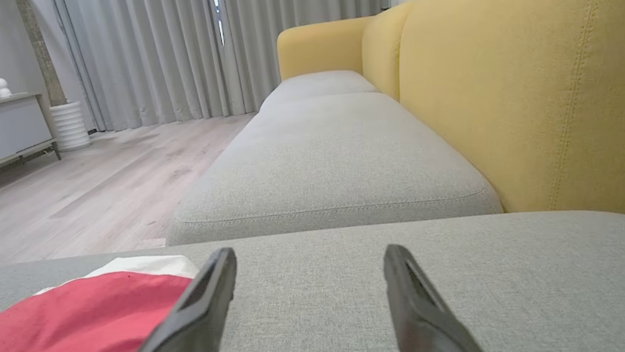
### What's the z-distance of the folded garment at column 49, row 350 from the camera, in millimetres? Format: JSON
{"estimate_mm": 227}

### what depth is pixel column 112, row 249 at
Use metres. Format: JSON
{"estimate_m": 1.247}

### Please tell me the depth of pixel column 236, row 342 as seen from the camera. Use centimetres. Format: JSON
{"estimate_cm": 25.6}

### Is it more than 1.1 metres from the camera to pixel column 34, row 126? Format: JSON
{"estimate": true}

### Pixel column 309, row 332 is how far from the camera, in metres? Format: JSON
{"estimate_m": 0.260}

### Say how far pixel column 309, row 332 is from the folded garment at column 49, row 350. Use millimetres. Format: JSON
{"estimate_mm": 177}

